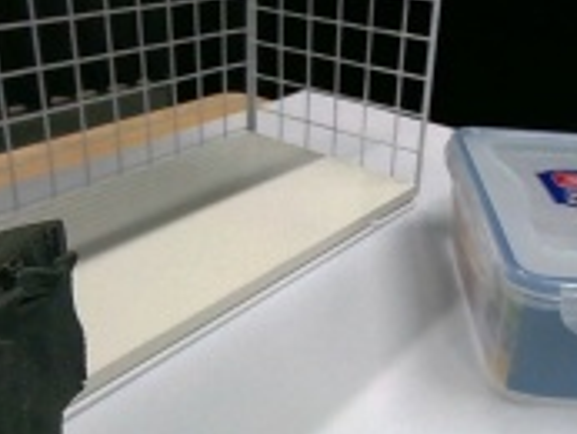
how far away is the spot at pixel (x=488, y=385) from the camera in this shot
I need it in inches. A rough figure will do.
approx. 13 in

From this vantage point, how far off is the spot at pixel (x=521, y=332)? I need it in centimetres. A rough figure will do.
approx. 29 cm

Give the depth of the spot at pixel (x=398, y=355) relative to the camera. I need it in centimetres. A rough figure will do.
approx. 35 cm

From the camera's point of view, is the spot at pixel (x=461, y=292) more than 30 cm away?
yes

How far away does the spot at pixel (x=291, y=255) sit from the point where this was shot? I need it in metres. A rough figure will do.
approx. 0.41 m

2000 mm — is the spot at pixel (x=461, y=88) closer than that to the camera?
yes

